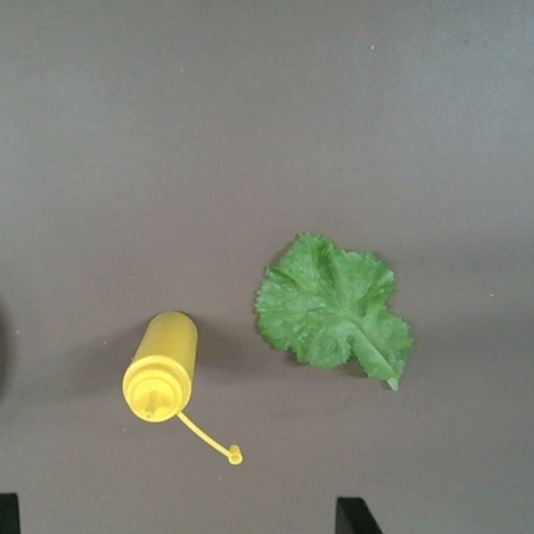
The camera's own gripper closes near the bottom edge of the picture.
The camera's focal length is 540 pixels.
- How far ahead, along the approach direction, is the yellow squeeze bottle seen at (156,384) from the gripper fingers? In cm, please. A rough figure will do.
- 19 centimeters
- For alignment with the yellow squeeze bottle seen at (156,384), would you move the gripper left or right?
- Left
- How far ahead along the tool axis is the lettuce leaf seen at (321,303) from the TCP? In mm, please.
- 331 millimeters
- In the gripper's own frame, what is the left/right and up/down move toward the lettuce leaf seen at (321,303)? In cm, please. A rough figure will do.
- Right: 11 centimeters and up: 3 centimeters
